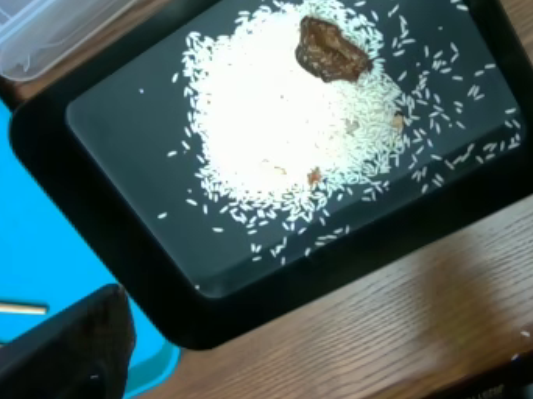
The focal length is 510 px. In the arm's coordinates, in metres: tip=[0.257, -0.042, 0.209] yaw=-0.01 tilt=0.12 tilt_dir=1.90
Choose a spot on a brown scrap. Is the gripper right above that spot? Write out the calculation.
Brown scrap: pixel (331, 58)
Spot straight below the gripper: (348, 78)
Error right in the image: about -0.010 m
Error up in the image: about 0.012 m
Image right, in the arm's axes = (cos(yaw), sin(yaw)) = (cos(-0.01), sin(-0.01)) = (1.000, -0.010)
Image up, in the arm's axes = (-sin(yaw), cos(yaw)) = (0.010, 1.000)
Move = error right * image right + error up * image up = -0.010 * (1.000, -0.010) + 0.012 * (0.010, 1.000) = (-0.010, 0.012) m
Target = tip + move = (0.257, -0.042) + (-0.010, 0.012) = (0.247, -0.030) m
Distance to move = sqrt((-0.010)^2 + 0.012^2) = 0.016 m
Lined up (within 0.02 m)? 0.016 < 0.02, so yes
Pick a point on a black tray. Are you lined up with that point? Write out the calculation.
Black tray: pixel (89, 130)
Spot straight below the gripper: (348, 78)
Error right in the image: about -0.165 m
Error up in the image: about -0.040 m
Image right, in the arm's axes = (cos(yaw), sin(yaw)) = (cos(-0.01), sin(-0.01)) = (1.000, -0.010)
Image up, in the arm's axes = (-sin(yaw), cos(yaw)) = (0.010, 1.000)
Move = error right * image right + error up * image up = -0.165 * (1.000, -0.010) + (-0.040) * (0.010, 1.000) = (-0.165, -0.038) m
Target = tip + move = (0.257, -0.042) + (-0.165, -0.038) = (0.092, -0.080) m
Distance to move = sqrt((-0.165)^2 + (-0.038)^2) = 0.169 m
Lined up (within 0.02 m)? 0.169 >= 0.02, so no
